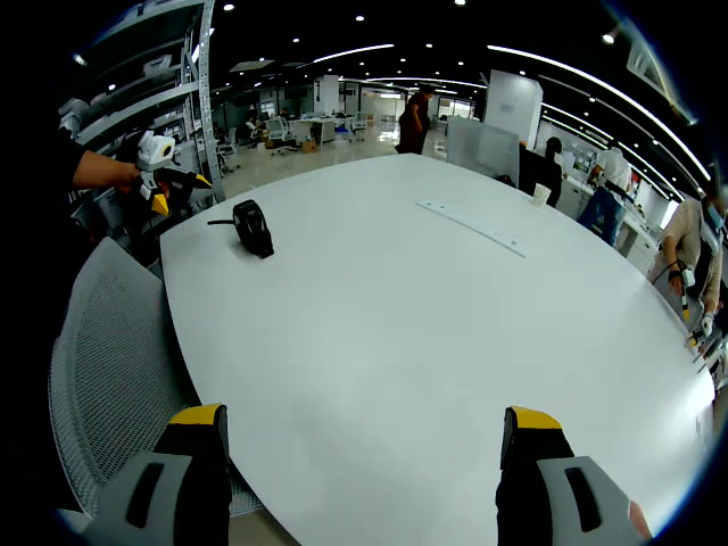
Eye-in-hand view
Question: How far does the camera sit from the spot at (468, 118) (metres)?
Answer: approx. 0.890 metres

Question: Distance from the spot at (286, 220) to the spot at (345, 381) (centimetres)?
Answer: approx. 36.7 centimetres

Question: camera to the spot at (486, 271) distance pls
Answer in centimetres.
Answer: approx. 36.3 centimetres

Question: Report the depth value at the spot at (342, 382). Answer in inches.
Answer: approx. 9.2 inches

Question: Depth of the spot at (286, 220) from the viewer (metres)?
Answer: approx. 0.471 metres

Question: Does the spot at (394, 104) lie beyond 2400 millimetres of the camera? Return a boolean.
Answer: true

